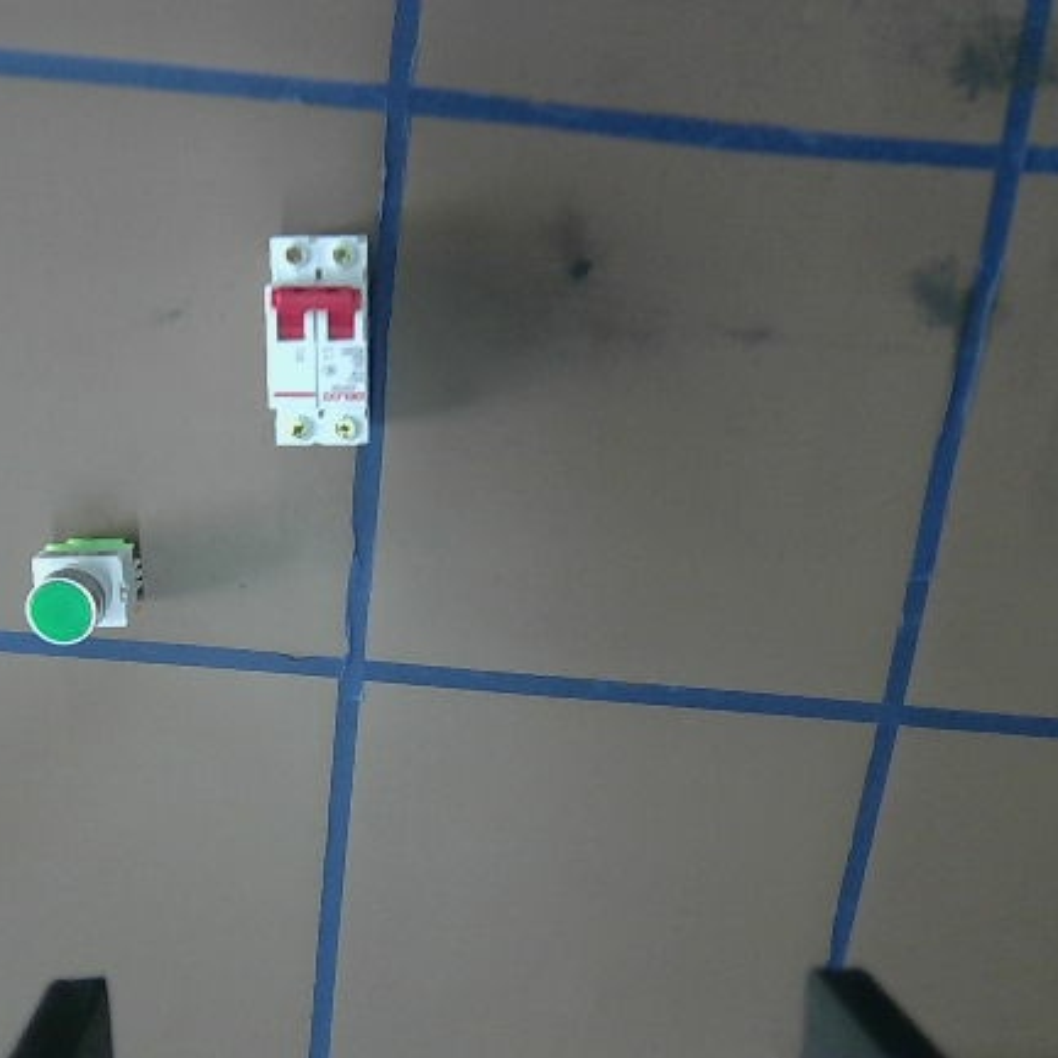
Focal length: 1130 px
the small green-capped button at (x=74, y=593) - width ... 2.7 cm
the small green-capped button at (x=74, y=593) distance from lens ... 42.7 cm
